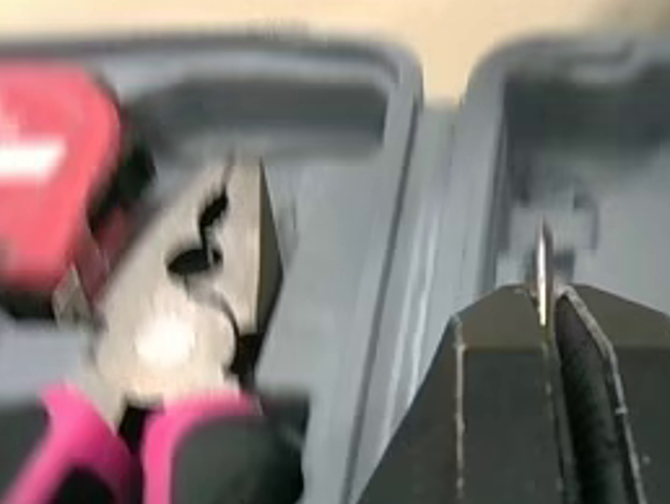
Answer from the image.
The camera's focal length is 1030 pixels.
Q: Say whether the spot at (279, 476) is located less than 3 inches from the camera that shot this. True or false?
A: false
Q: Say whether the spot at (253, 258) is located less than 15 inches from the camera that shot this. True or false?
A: true
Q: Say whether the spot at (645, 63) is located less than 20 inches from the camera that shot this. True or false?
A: true
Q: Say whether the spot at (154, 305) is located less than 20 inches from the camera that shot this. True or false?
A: true
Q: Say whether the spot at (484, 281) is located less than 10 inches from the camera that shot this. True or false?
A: true
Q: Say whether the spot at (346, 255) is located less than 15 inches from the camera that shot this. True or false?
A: true
